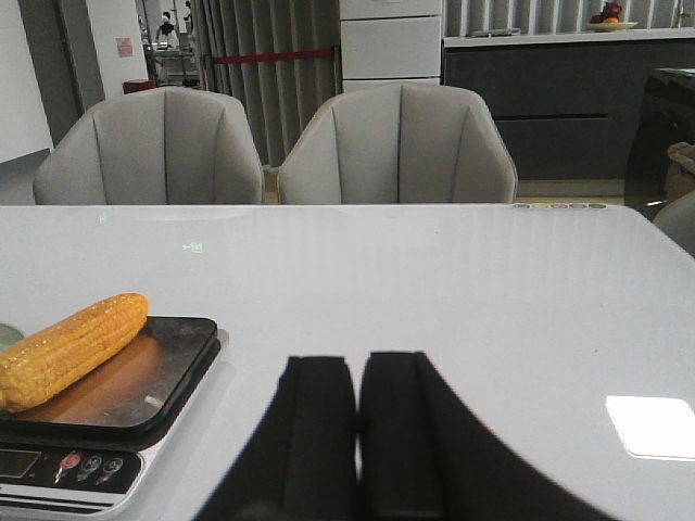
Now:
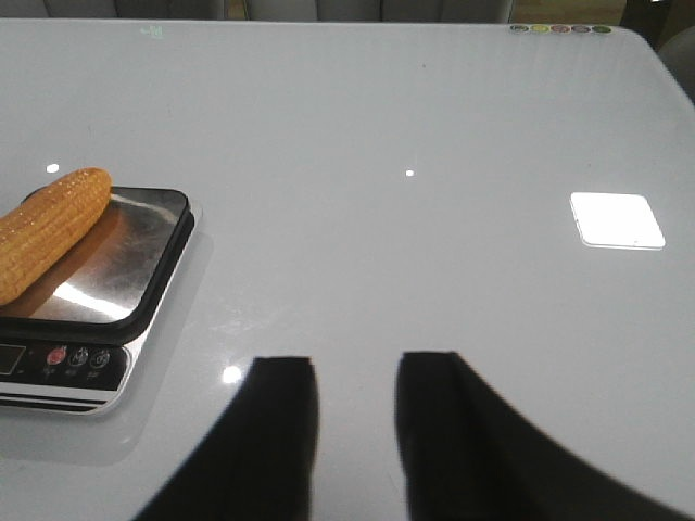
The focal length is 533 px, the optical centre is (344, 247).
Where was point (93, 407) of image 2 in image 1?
[99, 509]
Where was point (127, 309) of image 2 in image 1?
[147, 416]
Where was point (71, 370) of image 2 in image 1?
[82, 474]
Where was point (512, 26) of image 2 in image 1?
[514, 205]
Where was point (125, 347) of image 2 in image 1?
[140, 454]
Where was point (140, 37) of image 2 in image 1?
[187, 218]
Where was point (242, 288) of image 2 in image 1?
[262, 409]
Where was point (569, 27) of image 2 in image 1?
[567, 205]
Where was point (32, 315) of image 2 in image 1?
[54, 420]
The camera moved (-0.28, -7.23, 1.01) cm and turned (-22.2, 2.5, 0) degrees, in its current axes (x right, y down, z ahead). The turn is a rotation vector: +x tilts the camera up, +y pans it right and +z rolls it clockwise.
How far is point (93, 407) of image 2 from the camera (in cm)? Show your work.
Match in image 1: (99, 509)
Lens distortion: small
Without the rotation = (99, 509) rotated by (22.2, -2.5, 0) degrees = (97, 287)
Parallax in y = 287 − 407 = -120 px
Pixels from centre = 287 − 247 = 40 px
Depth = (focal length × move down − pixels from centre × move ahead) ÷ parallax = (533 × (-7.23) − 40 × 1.01) ÷ (-120) = (-3853.59 − 40.4) ÷ (-120) = -3893.99 ÷ (-120) = 32.4 cm
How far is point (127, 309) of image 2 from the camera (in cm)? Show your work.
Match in image 1: (147, 416)
Lens distortion: small
Without the rotation = (147, 416) rotated by (22.2, -2.5, 0) degrees = (129, 205)
Parallax in y = 205 − 309 = -104 px
Pixels from centre = 205 − 247 = -42 px
Depth = (focal length × move down − pixels from centre × move ahead) ÷ parallax = (533 × (-7.23) − (-42) × 1.01) ÷ (-104) = (-3853.59 − (-42.42)) ÷ (-104) = -3811.17 ÷ (-104) = 36.6 cm
